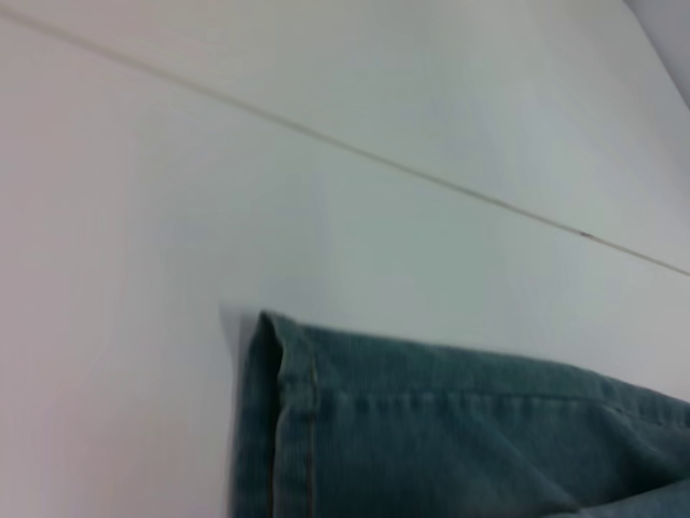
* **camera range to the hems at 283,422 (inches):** 10.2
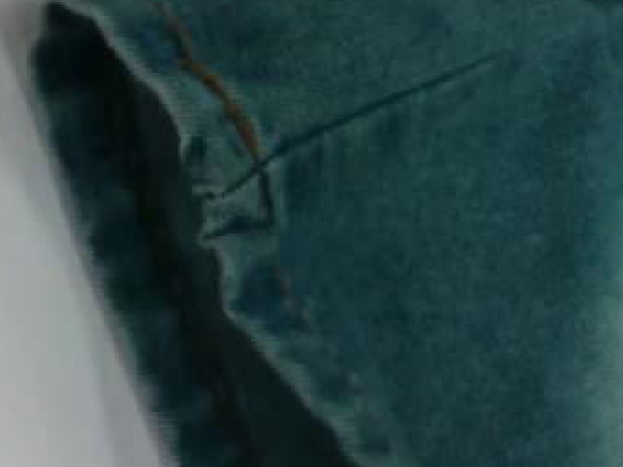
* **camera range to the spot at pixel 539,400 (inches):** 9.0
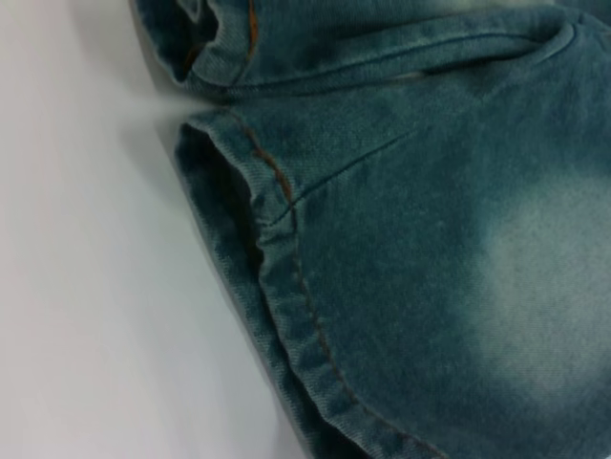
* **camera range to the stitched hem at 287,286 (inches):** 7.3
